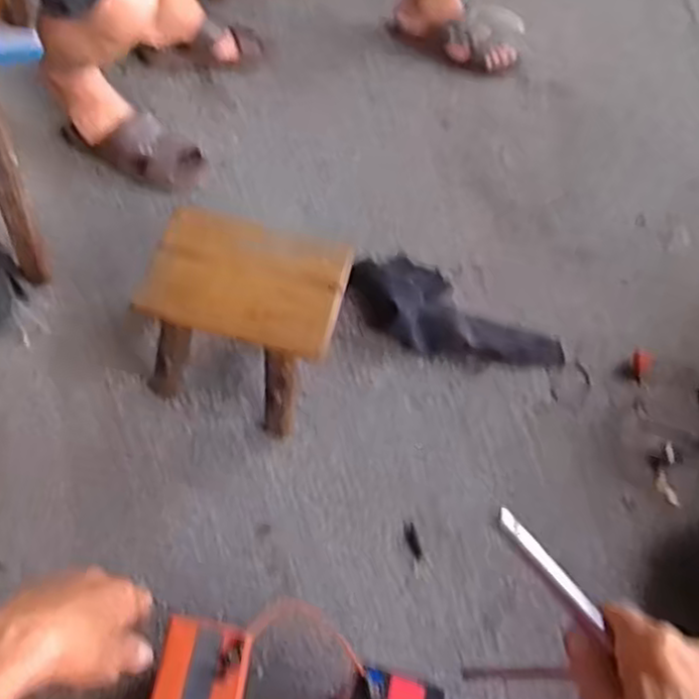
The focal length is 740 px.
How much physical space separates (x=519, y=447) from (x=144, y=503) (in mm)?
506

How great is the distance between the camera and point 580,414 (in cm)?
108.4

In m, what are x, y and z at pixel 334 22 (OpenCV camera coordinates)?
(-0.037, -0.684, 1.523)

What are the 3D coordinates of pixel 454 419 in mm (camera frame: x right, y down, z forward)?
(137, 94, 1049)

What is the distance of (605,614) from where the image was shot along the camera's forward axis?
1.314 ft

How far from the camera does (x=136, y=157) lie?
115.9 centimetres

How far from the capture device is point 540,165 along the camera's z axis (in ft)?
4.430

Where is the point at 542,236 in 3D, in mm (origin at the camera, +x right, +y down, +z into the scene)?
(306, -187, 1257)

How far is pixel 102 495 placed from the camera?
2.897 ft

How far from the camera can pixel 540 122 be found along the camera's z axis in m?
1.414

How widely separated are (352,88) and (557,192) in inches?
17.20

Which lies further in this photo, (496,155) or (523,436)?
(496,155)

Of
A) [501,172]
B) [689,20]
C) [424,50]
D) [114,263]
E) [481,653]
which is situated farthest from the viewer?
[689,20]

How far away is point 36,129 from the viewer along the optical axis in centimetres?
117.7

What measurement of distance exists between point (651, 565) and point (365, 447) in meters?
0.363

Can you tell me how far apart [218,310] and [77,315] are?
28.0cm

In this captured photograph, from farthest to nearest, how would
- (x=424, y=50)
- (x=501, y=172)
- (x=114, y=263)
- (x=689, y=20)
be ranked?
(x=689, y=20), (x=424, y=50), (x=501, y=172), (x=114, y=263)

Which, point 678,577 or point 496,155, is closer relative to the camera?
point 678,577

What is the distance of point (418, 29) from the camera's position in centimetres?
148.7

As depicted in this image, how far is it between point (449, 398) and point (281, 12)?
918 millimetres

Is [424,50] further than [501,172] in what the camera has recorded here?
Yes

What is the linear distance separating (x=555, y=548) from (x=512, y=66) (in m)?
0.975

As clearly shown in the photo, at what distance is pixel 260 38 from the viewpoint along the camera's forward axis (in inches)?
55.30
